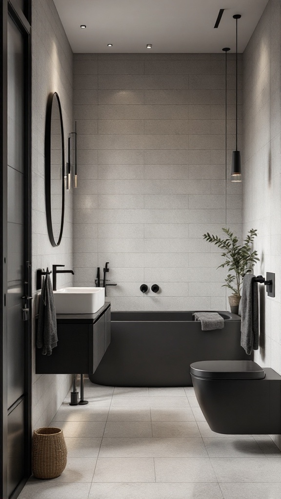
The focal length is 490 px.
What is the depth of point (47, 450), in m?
2.990
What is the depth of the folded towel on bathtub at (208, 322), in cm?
466.0
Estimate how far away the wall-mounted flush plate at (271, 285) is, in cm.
382.4
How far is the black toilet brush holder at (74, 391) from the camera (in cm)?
432.8
